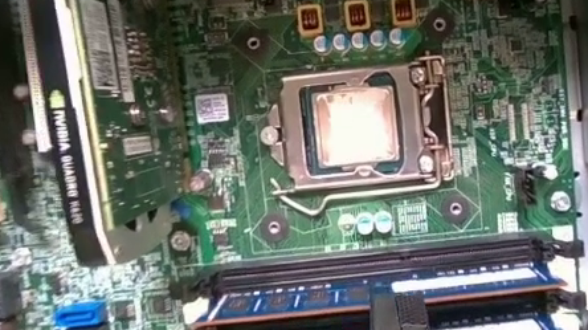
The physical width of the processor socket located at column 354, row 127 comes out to 0.047 metres.
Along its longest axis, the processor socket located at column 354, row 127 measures 0.075 metres.
